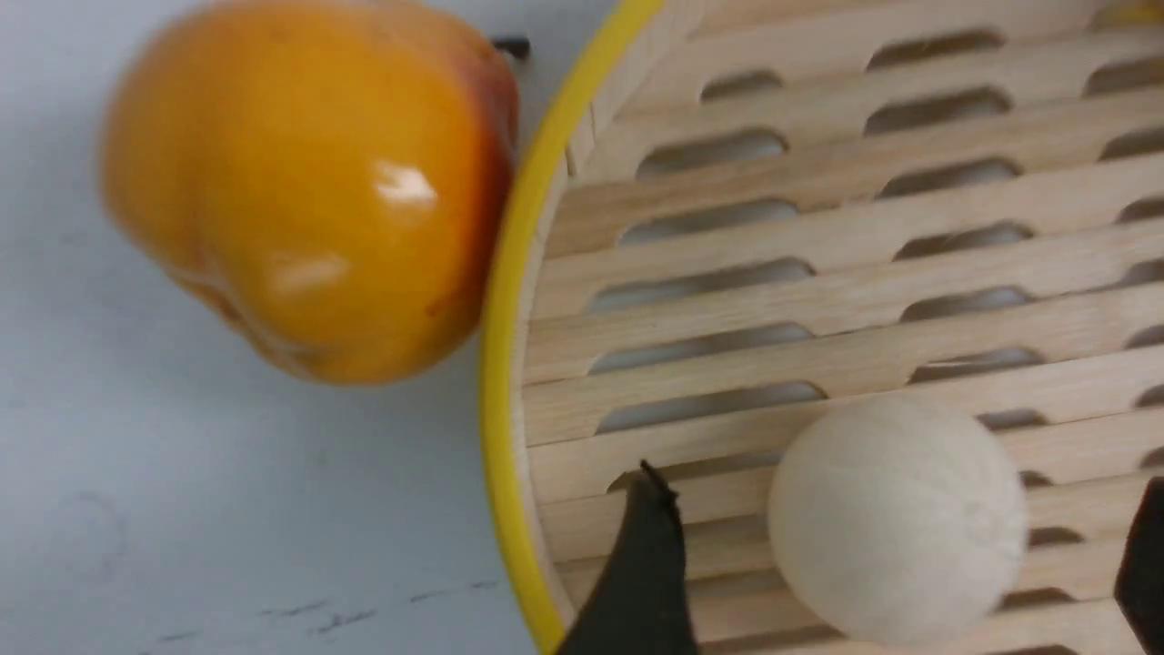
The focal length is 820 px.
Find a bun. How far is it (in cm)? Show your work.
Location: (896, 518)
Opposite edges: (767, 520), (1028, 520)
Span in the image = 1028 - 767 = 261 px
Real span ≈ 5.4 cm
Depth = focal length * real span / span in the image = 820 * 5.4 / 261 = 17.0 cm
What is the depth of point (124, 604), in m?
0.23
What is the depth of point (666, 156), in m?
0.20
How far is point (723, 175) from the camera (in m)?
0.20
